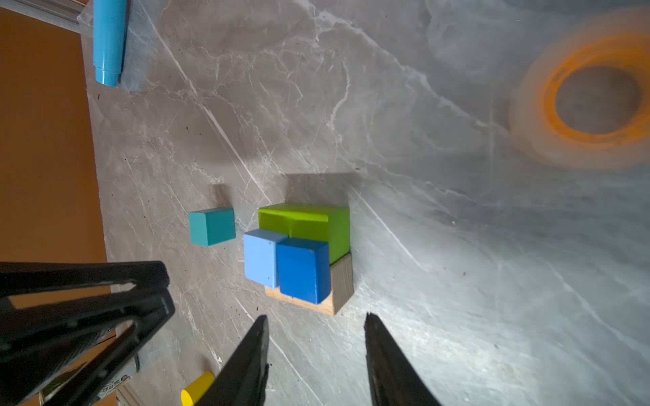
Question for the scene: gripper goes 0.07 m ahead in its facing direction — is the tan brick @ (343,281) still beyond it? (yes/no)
No.
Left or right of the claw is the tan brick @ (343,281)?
right
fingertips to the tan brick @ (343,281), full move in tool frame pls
0.018 m right, then 0.027 m down, then 0.050 m forward.
